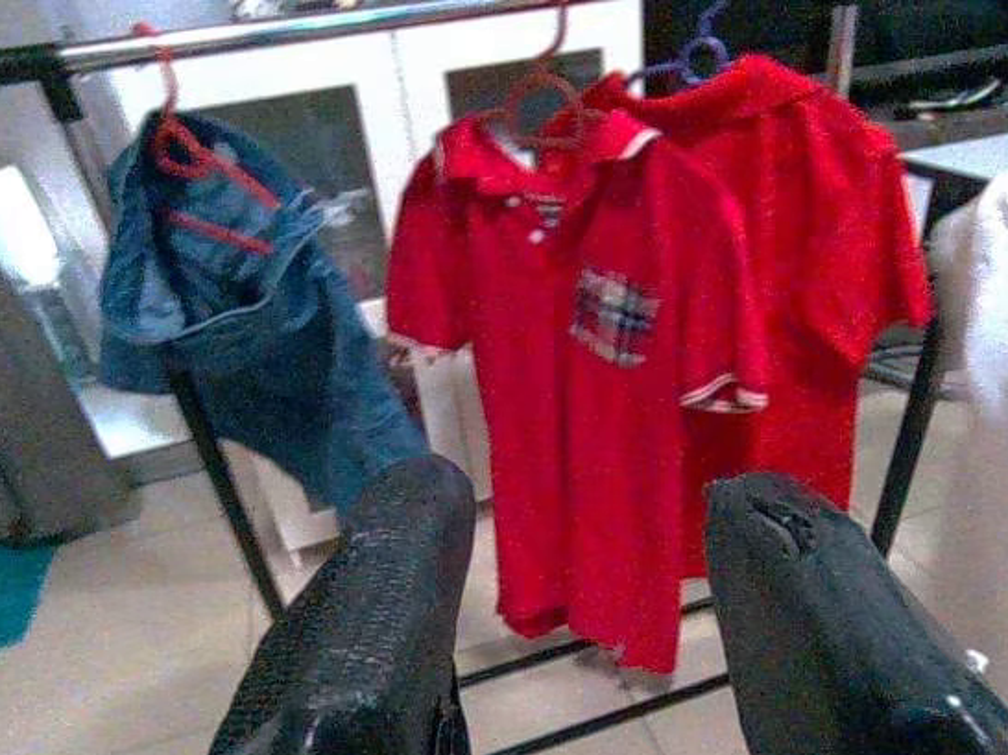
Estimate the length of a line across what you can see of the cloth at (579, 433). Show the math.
True size ≈ 54.2 cm
Edge pixels: (569, 153), (588, 637)
Apparent size = √((588 − 569)² + (637 − 153)²) = 484 px
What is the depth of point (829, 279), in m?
0.70
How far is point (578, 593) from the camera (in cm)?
88.3
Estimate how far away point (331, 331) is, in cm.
60.5
